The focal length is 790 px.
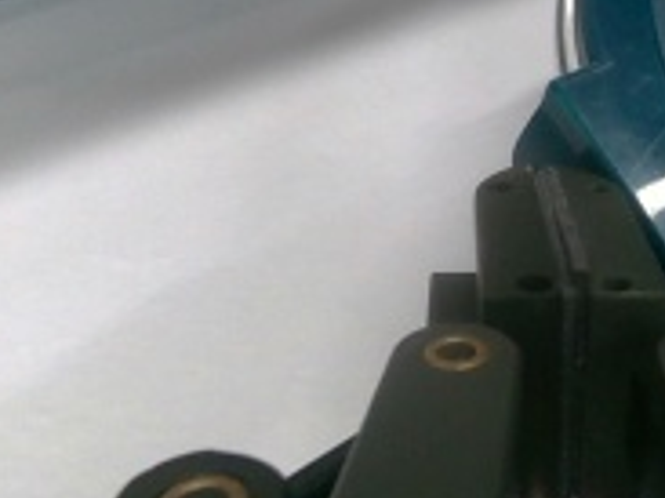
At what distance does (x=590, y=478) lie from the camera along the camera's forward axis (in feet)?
0.27

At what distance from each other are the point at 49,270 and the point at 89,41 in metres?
0.06

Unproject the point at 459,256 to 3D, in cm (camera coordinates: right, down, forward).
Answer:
(2.7, 0.2, 16.2)

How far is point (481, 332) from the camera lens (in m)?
0.08

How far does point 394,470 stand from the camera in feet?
0.20

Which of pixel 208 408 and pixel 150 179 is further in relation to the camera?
pixel 150 179

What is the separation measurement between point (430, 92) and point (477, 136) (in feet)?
0.05

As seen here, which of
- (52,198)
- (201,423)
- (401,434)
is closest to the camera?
(401,434)

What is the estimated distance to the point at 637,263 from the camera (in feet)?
0.28

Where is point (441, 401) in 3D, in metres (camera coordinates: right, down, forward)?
(0.010, 0.014, 0.070)

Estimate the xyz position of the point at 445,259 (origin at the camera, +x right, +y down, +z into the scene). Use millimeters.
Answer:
(24, 2, 162)

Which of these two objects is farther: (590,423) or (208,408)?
(208,408)

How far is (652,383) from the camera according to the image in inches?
2.83

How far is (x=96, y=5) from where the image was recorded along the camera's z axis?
193 millimetres

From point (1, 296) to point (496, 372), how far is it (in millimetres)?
114

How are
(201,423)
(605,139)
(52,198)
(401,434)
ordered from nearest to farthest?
(401,434) → (605,139) → (201,423) → (52,198)

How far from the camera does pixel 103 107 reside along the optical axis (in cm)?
18.0

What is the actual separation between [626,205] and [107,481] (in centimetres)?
9.8

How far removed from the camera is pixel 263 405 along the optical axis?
0.15 m

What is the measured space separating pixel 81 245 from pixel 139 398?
34 millimetres

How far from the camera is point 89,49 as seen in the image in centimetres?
18.7

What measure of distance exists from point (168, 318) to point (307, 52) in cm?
7.0

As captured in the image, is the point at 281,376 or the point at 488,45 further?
the point at 488,45
